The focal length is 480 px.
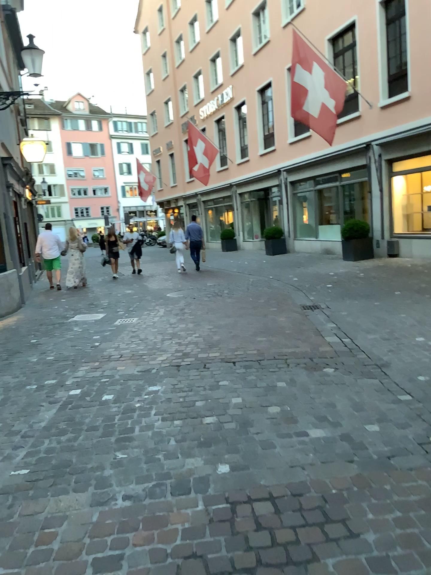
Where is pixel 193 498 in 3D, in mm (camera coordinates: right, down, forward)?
(-104, 1054, 2318)

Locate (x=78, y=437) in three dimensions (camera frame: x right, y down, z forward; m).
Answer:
(-0.89, 1.02, 3.12)

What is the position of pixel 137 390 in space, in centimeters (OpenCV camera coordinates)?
(-64, 90, 393)

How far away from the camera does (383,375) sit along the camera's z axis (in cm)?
387

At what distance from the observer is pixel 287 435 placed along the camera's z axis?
2.92 metres

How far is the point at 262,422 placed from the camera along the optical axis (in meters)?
3.14

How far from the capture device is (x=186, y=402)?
3592 millimetres

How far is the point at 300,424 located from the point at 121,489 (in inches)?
47.7

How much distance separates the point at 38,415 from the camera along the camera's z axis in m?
3.61

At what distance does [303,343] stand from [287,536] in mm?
3090

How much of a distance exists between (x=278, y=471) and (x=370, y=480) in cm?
46

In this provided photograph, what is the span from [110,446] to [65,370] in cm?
196

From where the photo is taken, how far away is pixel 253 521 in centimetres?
211

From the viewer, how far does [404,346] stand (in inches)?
181

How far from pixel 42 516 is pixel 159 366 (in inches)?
92.6

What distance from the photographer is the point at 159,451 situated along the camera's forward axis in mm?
2828

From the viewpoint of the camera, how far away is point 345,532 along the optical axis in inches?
78.2
